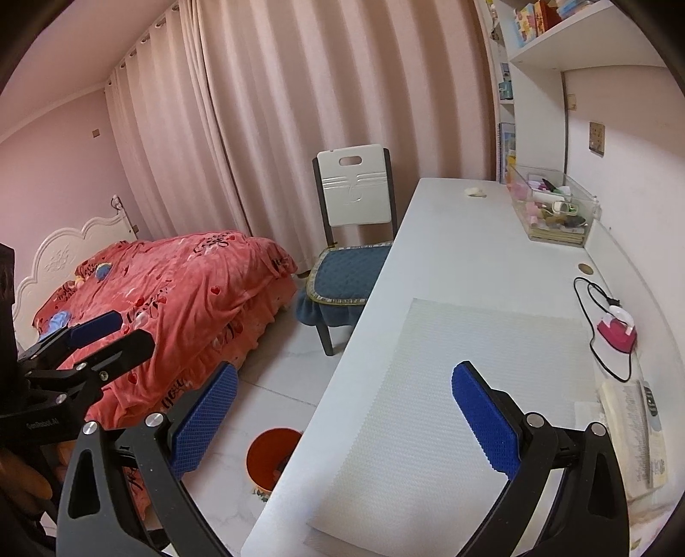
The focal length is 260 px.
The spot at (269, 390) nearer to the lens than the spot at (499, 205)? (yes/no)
No.
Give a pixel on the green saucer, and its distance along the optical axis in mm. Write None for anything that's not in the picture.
None
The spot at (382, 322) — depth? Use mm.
About 451mm.
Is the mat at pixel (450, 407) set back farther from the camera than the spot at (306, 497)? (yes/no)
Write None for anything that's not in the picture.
Yes.
